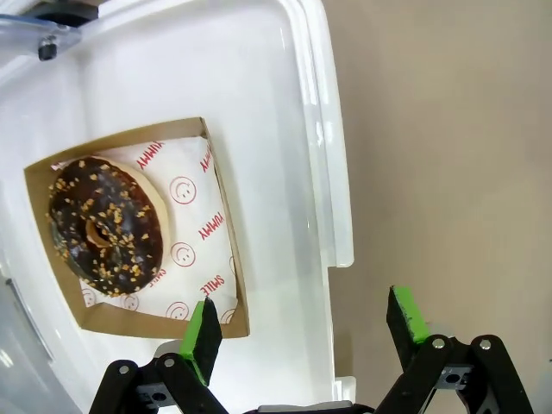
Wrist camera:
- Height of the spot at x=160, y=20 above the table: 2 cm.
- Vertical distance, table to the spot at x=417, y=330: 9 cm.
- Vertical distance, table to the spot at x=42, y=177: 3 cm.
